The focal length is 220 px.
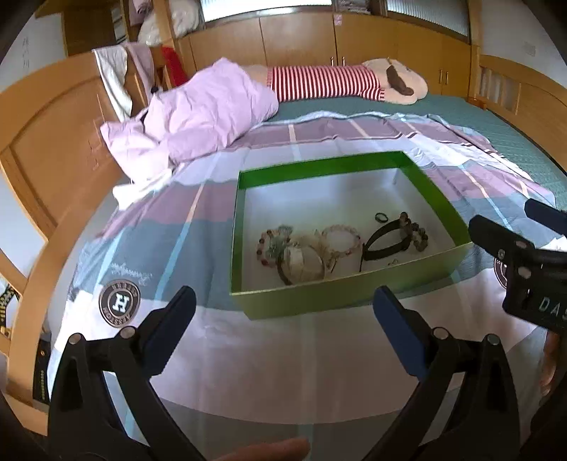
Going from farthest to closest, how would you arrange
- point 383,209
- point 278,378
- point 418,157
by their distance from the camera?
point 418,157, point 383,209, point 278,378

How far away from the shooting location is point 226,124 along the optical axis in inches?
21.57

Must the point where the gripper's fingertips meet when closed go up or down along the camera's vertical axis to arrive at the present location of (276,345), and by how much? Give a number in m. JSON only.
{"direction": "down", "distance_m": 0.095}

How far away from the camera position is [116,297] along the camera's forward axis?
258 mm

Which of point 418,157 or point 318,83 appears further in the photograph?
point 318,83

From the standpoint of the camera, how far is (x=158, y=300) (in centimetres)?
26.0

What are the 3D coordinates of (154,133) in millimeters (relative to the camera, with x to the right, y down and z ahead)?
(-363, -259, 496)

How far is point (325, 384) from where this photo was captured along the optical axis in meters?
0.17

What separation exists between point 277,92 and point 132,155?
0.66 meters

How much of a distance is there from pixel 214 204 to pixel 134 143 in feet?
1.06

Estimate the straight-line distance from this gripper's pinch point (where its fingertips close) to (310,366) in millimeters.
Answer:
128

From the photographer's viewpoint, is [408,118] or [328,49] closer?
[408,118]

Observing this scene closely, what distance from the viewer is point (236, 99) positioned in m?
0.57

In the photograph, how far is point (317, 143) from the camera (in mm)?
520

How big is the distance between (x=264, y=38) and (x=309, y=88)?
0.42m

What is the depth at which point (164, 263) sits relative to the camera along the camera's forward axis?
1.009ft

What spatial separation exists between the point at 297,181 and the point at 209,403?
0.33 meters

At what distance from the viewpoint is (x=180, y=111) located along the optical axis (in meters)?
0.51

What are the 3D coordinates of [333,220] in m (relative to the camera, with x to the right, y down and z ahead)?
(0.076, -0.007, 0.326)

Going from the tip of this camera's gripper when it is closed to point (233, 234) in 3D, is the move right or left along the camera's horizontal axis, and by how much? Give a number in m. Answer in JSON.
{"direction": "left", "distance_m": 0.054}

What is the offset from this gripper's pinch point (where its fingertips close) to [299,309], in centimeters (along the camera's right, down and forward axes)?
(1.7, 5.5, 9.0)

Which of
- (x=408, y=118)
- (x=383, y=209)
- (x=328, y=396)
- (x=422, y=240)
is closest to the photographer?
(x=328, y=396)

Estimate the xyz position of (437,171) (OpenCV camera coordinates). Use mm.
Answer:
(335, -116, 378)

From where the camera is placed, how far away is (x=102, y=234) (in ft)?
1.18

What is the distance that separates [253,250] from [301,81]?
0.85 metres

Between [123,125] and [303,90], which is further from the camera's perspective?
[303,90]

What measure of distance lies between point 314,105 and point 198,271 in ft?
2.49
